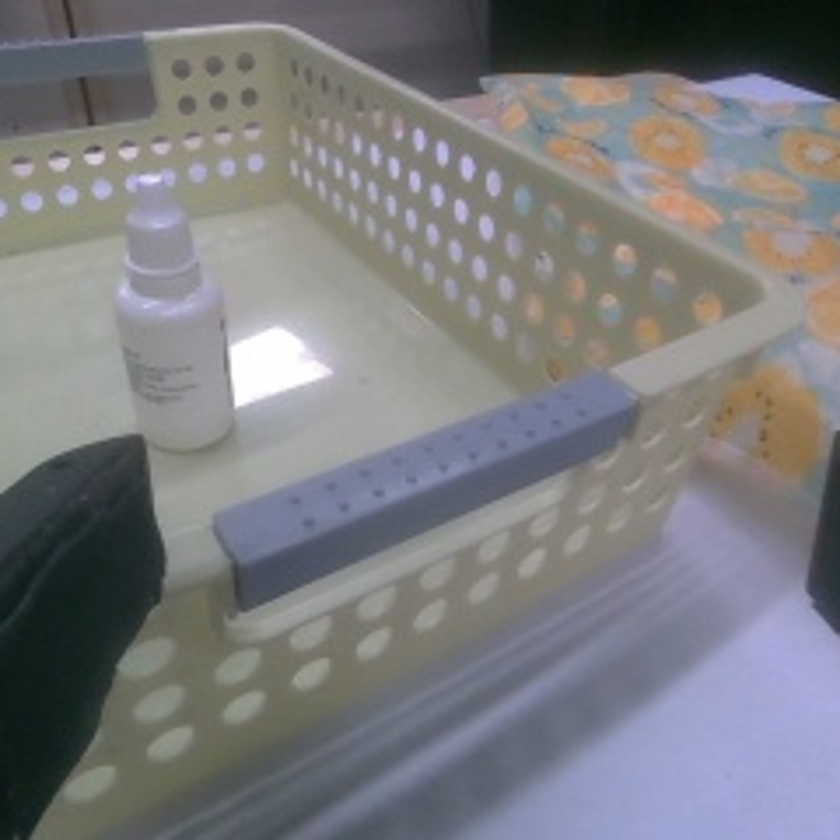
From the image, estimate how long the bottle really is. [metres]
0.082
